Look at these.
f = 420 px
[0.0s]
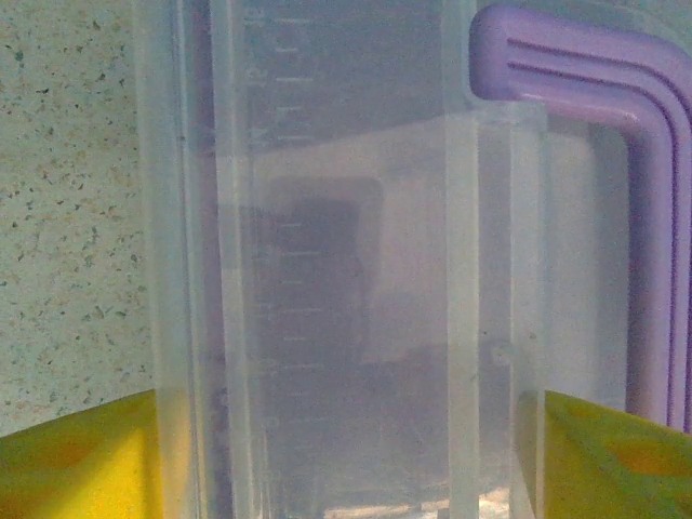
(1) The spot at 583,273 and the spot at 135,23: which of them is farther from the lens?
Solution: Probably the spot at 135,23.
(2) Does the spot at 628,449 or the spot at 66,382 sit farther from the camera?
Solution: I think the spot at 66,382.
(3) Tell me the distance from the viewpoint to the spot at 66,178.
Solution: Depth: 7.1in.
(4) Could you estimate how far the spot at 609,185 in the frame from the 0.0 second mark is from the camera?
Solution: About 5.6in from the camera.
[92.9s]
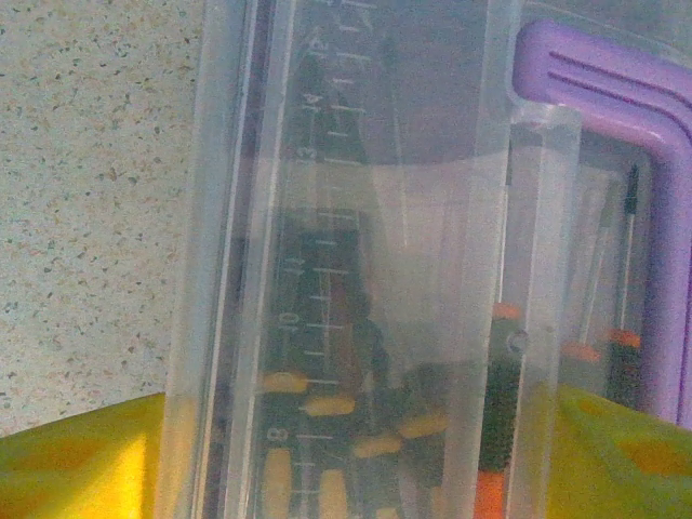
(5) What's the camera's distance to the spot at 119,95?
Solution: Roughly 7.5in.
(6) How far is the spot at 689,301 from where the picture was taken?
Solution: Somewhere near 3.8in.
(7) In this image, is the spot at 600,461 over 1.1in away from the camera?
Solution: yes
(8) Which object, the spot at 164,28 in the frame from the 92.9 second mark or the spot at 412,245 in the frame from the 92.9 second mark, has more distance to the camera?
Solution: Farther: the spot at 164,28 in the frame from the 92.9 second mark
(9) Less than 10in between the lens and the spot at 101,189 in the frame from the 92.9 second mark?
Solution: yes
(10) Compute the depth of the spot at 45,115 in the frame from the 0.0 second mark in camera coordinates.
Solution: It's 7.0in away.
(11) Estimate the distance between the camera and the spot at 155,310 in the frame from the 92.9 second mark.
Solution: Estimated at 7.5in.
